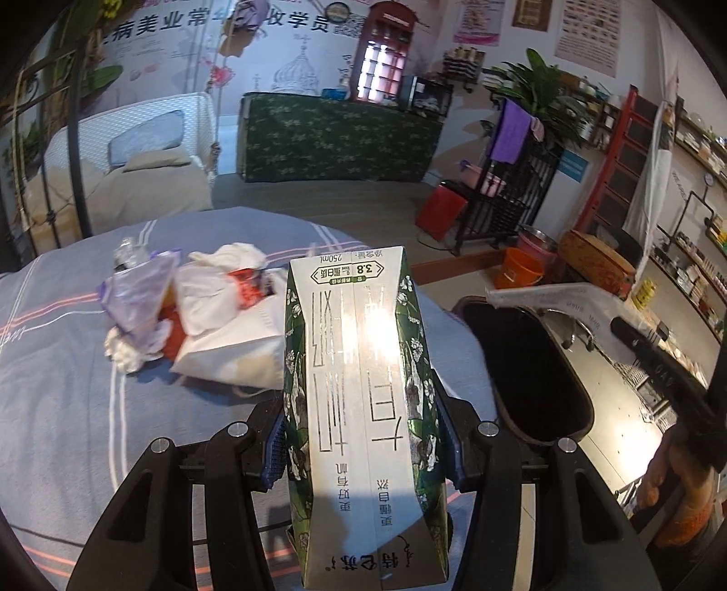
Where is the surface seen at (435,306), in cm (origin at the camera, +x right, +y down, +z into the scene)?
(8.7, 0.1, 34.4)

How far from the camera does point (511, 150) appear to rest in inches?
46.98

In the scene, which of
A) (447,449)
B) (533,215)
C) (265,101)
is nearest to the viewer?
(447,449)

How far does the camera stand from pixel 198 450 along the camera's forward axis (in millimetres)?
66

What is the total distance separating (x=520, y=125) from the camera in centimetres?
108.9

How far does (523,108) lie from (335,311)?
167.3 centimetres

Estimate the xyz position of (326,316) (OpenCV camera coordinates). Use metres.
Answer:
(-0.012, 0.004, 0.089)

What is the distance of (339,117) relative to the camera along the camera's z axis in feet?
6.105

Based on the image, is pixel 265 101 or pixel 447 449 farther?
pixel 265 101

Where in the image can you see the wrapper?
(545,296)

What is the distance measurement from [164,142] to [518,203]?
237.2cm

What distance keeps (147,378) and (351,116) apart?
234.5 cm

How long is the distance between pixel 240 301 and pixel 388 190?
7.621ft

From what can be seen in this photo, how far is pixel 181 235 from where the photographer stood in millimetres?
372

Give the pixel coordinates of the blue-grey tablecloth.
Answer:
(68, 387)

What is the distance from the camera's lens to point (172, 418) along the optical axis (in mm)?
171

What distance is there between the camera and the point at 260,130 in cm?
164.5

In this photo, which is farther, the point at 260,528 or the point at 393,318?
the point at 260,528

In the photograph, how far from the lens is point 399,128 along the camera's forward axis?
217.8 cm
